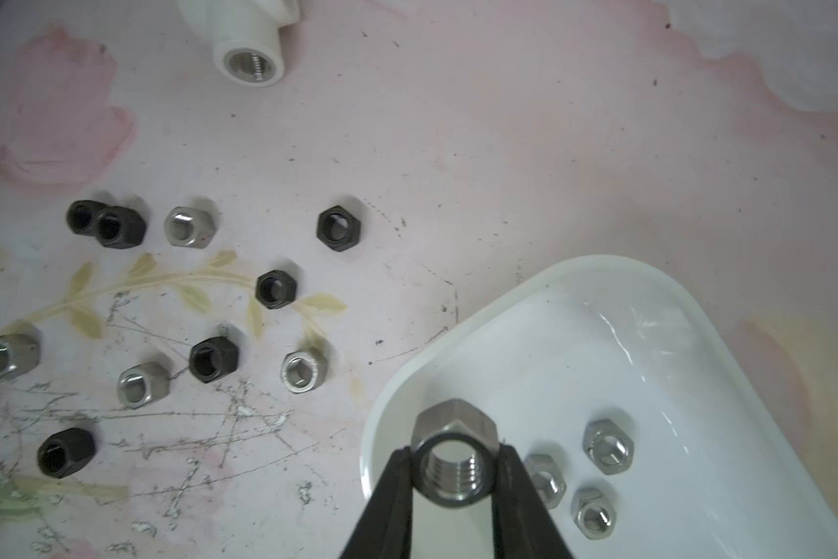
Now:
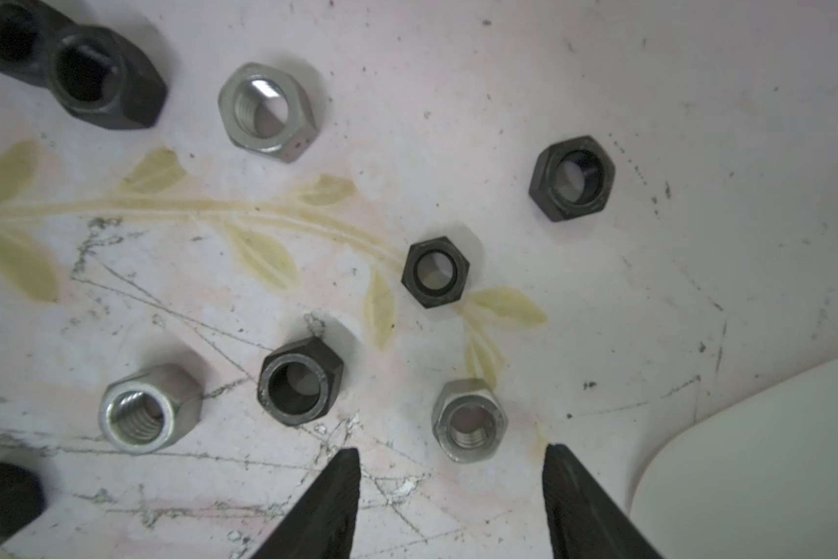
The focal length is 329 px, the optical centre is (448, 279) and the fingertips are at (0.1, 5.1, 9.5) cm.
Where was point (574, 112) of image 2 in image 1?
[344, 192]
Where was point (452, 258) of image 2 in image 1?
[281, 280]
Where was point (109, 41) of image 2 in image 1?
[117, 211]
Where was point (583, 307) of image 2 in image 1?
[367, 296]
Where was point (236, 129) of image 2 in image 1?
[172, 238]
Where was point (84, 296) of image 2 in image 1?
[112, 333]
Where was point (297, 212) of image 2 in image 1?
[209, 272]
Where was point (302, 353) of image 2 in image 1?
[208, 342]
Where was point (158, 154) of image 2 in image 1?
[143, 256]
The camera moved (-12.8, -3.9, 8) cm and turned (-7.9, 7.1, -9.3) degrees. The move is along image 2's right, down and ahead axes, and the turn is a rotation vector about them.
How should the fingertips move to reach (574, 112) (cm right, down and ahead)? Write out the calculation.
In image 1: (344, 192)
Lens distortion: small
Corrected for the turn = (344, 192) rotated by (7.9, -7.1, 9.3) degrees = (312, 115)
Parallax in x = 312 − 574 = -262 px
Pixels from centre = 312 − 448 = -136 px
Depth = (focal length × move right − pixels from centre × move ahead) ÷ parallax = (329 × (-12.8) − (-136) × 8) ÷ (-262) = (-4211.2 − (-1088)) ÷ (-262) = -3123.2 ÷ (-262) = 11.9 cm
Right of the camera ≈ 4.6 cm
Down from the camera ≈ -5.6 cm
From the fingertips = (right, down, depth) − fingertips = (4.6, -5.6, 11.9) − (0.1, 5.1, 9.5) = (4.5, -10.7, 2.4) cm
Would closing now pinch that exact spot? no
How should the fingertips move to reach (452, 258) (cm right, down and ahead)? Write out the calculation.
In image 1: (281, 280)
Lens distortion: small
Corrected for the turn = (281, 280) rotated by (7.9, -7.1, 9.3) degrees = (229, 200)
Parallax in x = 229 − 452 = -223 px
Pixels from centre = 229 − 448 = -219 px
Depth = (focal length × move right − pixels from centre × move ahead) ÷ parallax = (329 × (-12.8) − (-219) × 8) ÷ (-223) = (-4211.2 − (-1752)) ÷ (-223) = -2459.2 ÷ (-223) = 11.0 cm
Right of the camera = (x − centre x) × depth ÷ focal length = (452 − 448) × 11.0 ÷ 329 = 0.1 cm
Down from the camera = (y − centre y) × depth ÷ focal length = (258 − 279) × 11.0 ÷ 329 = -0.7 cm
From the fingertips = (right, down, depth) − fingertips = (0.1, -0.7, 11.0) − (0.1, 5.1, 9.5) = (0.0, -5.8, 1.5) cm
Would closing now pinch that exact spot? no
